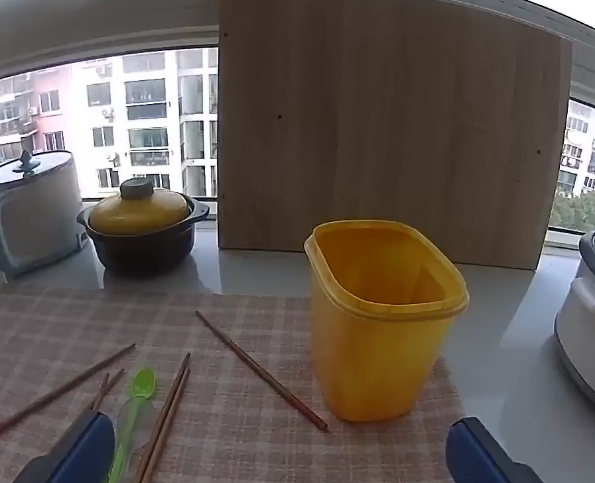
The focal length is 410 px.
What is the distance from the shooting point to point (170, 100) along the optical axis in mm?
671

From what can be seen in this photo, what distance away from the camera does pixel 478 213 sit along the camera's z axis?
2.010 ft

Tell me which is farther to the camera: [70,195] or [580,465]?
[70,195]

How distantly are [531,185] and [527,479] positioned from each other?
0.639 meters

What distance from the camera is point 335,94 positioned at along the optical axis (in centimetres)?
55.5

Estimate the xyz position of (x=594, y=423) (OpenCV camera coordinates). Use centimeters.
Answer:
(34.5, 19.0, 33.8)

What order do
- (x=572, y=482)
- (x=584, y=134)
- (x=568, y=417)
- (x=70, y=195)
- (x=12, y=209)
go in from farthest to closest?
1. (x=584, y=134)
2. (x=70, y=195)
3. (x=12, y=209)
4. (x=568, y=417)
5. (x=572, y=482)

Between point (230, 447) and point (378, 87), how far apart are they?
1.623 feet

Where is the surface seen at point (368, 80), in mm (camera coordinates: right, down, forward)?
(102, -232, 547)

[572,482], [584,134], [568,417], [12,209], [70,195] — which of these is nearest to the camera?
[572,482]

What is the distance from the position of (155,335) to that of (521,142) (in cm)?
60.1

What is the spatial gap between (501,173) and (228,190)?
428mm

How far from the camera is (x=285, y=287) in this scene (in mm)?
549

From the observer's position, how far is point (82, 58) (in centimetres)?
59.7

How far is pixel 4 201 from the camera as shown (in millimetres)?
479

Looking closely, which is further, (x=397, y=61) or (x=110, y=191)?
(x=110, y=191)

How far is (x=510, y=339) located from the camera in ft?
1.546

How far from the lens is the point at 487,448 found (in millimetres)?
85

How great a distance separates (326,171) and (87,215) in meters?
0.361

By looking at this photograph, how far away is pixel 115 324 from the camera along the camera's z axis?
45.1 centimetres

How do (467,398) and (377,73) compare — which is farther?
(377,73)

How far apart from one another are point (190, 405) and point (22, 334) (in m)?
0.256

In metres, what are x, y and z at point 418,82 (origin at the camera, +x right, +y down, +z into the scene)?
(0.176, -0.235, 0.545)
